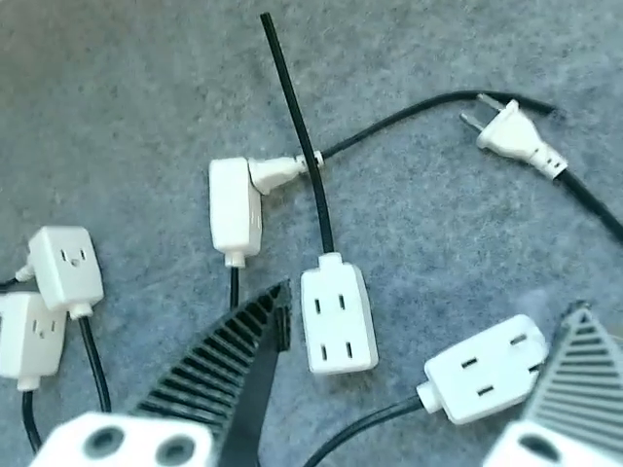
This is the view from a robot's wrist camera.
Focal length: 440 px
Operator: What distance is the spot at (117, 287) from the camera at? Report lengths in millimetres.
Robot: approx. 278 mm
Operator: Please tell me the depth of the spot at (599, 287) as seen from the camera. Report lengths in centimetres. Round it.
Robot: approx. 20 cm
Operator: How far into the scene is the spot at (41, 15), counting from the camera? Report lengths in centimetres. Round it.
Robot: approx. 37 cm
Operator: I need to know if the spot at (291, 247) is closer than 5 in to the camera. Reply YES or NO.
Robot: NO
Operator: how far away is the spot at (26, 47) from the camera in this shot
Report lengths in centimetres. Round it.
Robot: approx. 36 cm
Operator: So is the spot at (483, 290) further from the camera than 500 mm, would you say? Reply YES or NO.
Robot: NO
